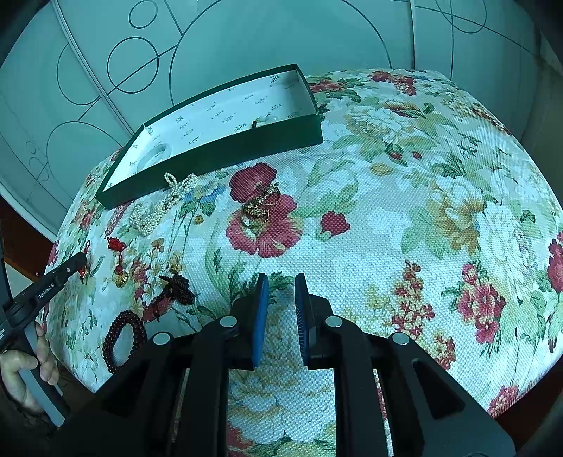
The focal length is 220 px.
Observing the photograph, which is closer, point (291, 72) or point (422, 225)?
point (422, 225)

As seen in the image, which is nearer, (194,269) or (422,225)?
(422,225)

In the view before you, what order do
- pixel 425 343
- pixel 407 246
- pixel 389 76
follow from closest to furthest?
pixel 425 343, pixel 407 246, pixel 389 76

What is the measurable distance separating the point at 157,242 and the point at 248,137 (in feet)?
0.449

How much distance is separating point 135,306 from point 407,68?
61.5 centimetres

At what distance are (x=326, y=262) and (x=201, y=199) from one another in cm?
13.8

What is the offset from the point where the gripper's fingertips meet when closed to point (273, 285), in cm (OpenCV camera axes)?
(-0.7, 0.2, 0.9)

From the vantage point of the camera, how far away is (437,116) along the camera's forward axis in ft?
0.627

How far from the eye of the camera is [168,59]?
11.95 inches

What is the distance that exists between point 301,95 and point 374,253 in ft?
0.836

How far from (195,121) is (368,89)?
290mm

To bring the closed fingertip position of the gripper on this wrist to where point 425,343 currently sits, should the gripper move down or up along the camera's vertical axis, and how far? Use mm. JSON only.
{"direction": "down", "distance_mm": 31}

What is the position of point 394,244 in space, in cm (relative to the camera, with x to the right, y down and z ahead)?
(7.5, 1.2, 13.0)

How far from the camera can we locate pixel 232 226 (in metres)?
0.175

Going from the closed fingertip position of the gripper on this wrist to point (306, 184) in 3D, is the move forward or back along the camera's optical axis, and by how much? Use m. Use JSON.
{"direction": "forward", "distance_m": 0.049}

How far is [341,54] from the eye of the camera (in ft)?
1.051

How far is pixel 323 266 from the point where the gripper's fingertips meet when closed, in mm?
29

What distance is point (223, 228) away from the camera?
0.577 ft

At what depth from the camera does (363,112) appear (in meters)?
0.222

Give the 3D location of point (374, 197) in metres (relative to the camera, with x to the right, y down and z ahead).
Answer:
(0.071, -0.022, 0.155)

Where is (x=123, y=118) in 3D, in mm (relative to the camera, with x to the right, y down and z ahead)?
(-415, -283, 400)

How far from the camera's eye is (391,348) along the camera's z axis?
0.202 feet

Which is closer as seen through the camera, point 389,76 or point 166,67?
point 389,76

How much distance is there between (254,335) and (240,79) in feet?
1.253

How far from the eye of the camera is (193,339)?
73mm

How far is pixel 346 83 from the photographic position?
28.0cm

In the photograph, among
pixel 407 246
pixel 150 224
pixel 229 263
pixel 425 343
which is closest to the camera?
pixel 425 343
